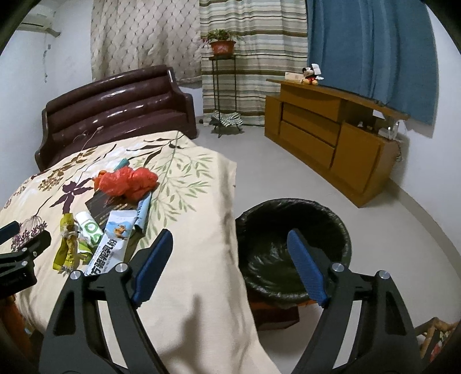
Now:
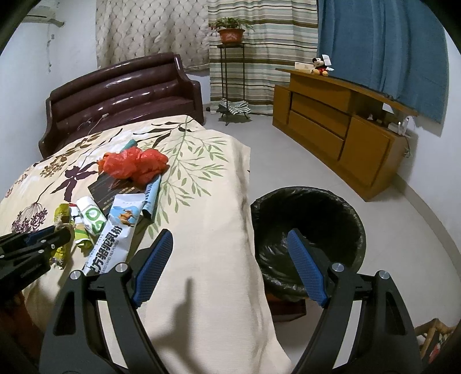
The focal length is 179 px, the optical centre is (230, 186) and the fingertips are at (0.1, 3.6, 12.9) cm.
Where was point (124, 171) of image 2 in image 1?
[118, 189]
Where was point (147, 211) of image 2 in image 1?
[139, 226]
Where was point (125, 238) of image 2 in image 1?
[120, 250]
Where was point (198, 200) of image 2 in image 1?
[184, 216]
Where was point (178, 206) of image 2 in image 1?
[166, 221]
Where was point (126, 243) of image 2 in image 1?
[120, 254]
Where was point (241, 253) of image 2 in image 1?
[221, 263]
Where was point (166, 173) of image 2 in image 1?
[156, 190]
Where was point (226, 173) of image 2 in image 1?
[211, 189]
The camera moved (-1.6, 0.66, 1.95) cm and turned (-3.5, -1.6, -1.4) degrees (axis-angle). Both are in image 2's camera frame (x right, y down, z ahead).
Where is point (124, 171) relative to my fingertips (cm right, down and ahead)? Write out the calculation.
Match in image 1: (118, 189)
Lens distortion: too large to triangulate
Estimated depth ≈ 19.4 cm
Right of the camera ≈ -13.2 cm
Down from the camera ≈ -1.8 cm
Offset = (right, down, depth) - fingertips = (-13.2, -1.8, 19.4) - (0.1, 3.6, 12.9) = (-13.3, -5.4, 6.5) cm
Is that point where the fingertips would close? no
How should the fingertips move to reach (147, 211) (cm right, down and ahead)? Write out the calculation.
Match in image 1: (139, 226)
Lens distortion: too large to triangulate
Estimated depth ≈ 17.5 cm
Right of the camera ≈ -8.8 cm
Down from the camera ≈ 2.7 cm
Offset = (right, down, depth) - fingertips = (-8.8, 2.7, 17.5) - (0.1, 3.6, 12.9) = (-8.9, -0.9, 4.6) cm
Is that point where the fingertips would close? no
